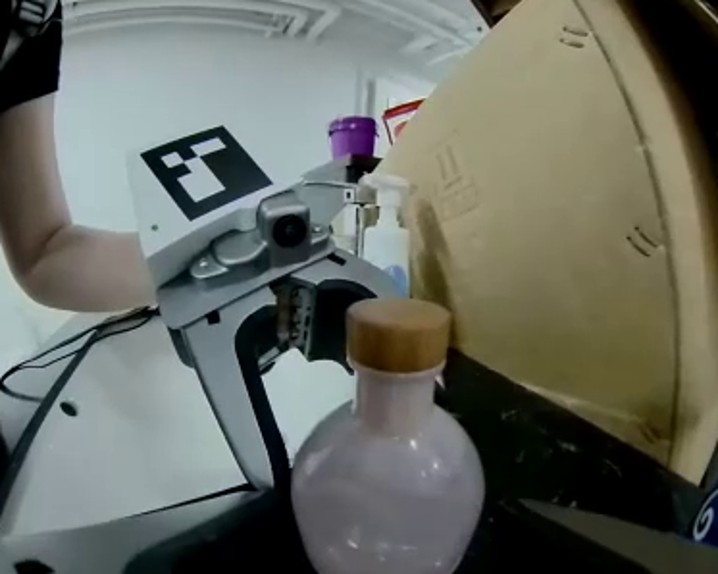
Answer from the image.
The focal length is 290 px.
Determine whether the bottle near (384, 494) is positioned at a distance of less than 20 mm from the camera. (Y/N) N
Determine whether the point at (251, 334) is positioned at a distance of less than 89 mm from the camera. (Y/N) N
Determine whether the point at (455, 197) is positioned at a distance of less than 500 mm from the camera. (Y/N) Y
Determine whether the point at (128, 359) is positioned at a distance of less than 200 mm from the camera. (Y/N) N
